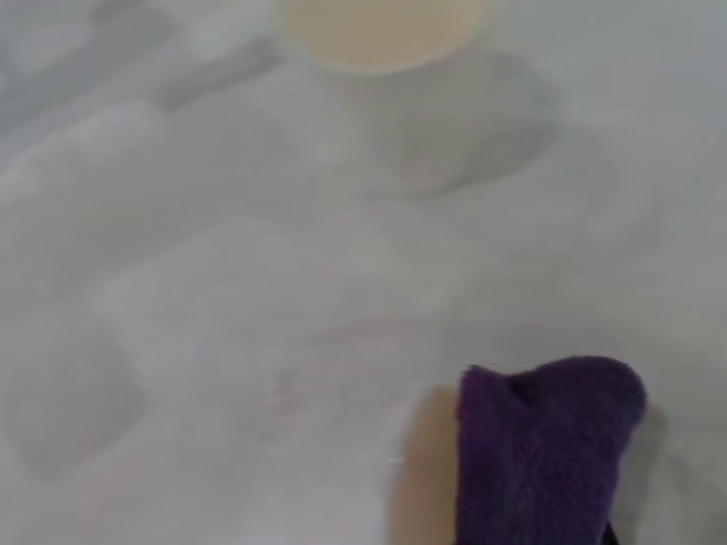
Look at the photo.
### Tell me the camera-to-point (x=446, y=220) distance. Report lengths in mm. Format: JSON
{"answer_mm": 263}

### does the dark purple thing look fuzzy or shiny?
it looks fuzzy, like soft fabric.

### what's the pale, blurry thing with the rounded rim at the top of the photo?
a cup

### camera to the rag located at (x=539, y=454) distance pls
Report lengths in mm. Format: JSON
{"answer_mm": 186}

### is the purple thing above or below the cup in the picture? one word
below

